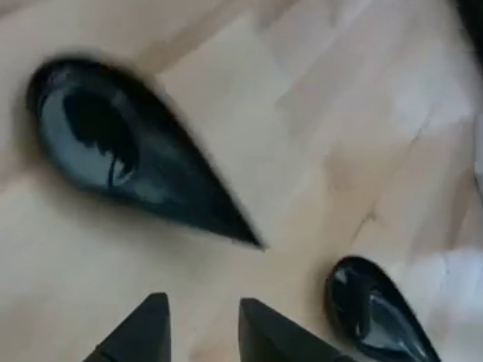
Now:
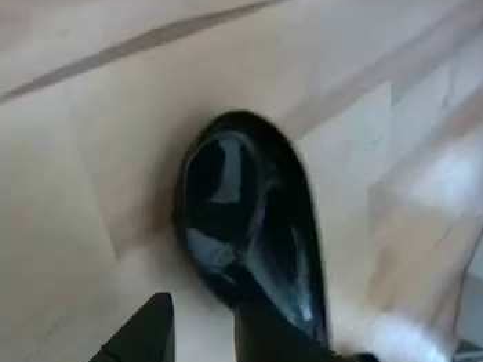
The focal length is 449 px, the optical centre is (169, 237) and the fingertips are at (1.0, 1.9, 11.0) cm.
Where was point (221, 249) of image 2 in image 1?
[109, 172]
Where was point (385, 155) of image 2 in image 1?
[280, 71]
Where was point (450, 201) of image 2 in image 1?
[404, 108]
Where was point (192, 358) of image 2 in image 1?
[122, 269]
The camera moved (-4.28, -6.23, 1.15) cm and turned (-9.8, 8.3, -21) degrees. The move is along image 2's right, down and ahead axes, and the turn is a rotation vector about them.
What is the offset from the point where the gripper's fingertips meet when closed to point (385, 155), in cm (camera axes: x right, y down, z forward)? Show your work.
Same point in image 1: (280, 71)
Lens distortion: small
With the camera's turn undone = (280, 71) rotated by (9.8, -8.3, 21) degrees = (287, 29)
Parallax in y = 29 - 155 = -126 px
Pixels from centre = 29 - 237 = -208 px
Depth = (focal length × move down - pixels from centre × move ahead) / parallax = (449 × (-6.23) - (-208) × 1.15) / (-126) = (-2797.27 - (-239.2)) / (-126) = -2558.07 / (-126) = 20.3 cm
Right of the camera = (x - centre x) × depth / focal length = (385 - 169) × 20.3 / 449 = 9.8 cm
Down from the camera = (y - centre y) × depth / focal length = (155 - 237) × 20.3 / 449 = -3.7 cm
Offset = (right, down, depth) - fingertips = (9.8, -3.7, 20.3) - (1.0, 1.9, 11.0) = (8.8, -5.6, 9.3) cm
Would closing now pinch that exact spot? no
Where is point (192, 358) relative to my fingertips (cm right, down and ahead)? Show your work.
Same point in image 1: (122, 269)
Lens distortion: small
With the camera's turn undone = (122, 269) rotated by (9.8, -8.3, 21) degrees = (61, 162)
Parallax in y = 162 - 358 = -196 px
Pixels from centre = 162 - 237 = -75 px
Depth = (focal length × move down - pixels from centre × move ahead) / parallax = (449 × (-6.23) - (-75) × 1.15) / (-196) = (-2797.27 - (-86.25)) / (-196) = -2711.02 / (-196) = 13.8 cm
Right of the camera = (x - centre x) × depth / focal length = (192 - 169) × 13.8 / 449 = 0.7 cm
Down from the camera = (y - centre y) × depth / focal length = (358 - 237) × 13.8 / 449 = 3.7 cm
Offset = (right, down, depth) - fingertips = (0.7, 3.7, 13.8) - (1.0, 1.9, 11.0) = (-0.3, 1.8, 2.8) cm
Would closing now pinch that exact spot? no
